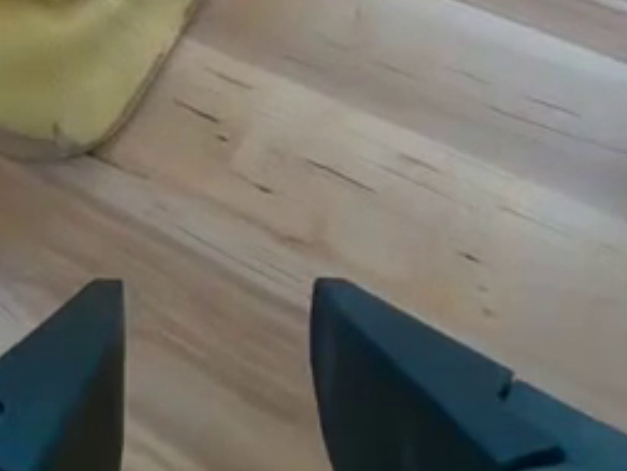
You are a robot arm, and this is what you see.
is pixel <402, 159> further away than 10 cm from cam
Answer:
yep
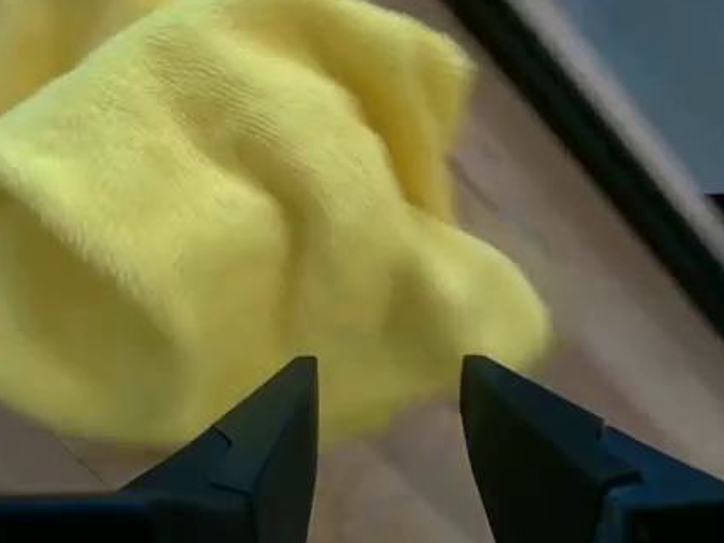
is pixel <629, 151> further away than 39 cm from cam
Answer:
nope
